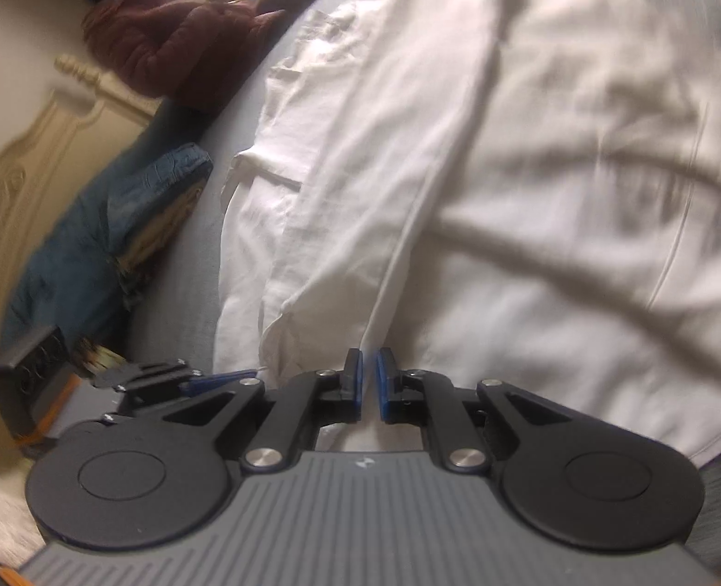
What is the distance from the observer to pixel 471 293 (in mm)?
151

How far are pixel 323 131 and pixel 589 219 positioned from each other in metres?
0.253

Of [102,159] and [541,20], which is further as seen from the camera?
[102,159]

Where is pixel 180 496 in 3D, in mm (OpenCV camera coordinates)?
(-30, 35, 45)

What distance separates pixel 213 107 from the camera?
32.64 inches

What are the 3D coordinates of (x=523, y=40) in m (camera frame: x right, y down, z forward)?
(0.104, -0.161, 0.160)

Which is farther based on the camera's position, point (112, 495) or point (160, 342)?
point (160, 342)

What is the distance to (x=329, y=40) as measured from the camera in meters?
0.384

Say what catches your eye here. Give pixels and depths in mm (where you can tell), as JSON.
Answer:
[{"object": "blue denim garment", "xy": [104, 232]}, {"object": "shirt", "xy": [543, 222], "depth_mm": 131}, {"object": "cream headboard", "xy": [35, 153]}]

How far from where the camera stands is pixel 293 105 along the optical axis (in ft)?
1.199

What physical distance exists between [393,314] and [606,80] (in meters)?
0.163

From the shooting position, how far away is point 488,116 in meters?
0.165

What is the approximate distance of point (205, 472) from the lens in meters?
0.052

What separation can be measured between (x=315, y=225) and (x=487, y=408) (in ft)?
0.619

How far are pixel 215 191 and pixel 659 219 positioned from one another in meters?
0.540

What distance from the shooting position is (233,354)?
0.930ft

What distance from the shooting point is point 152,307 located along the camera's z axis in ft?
1.865

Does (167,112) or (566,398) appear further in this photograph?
(167,112)
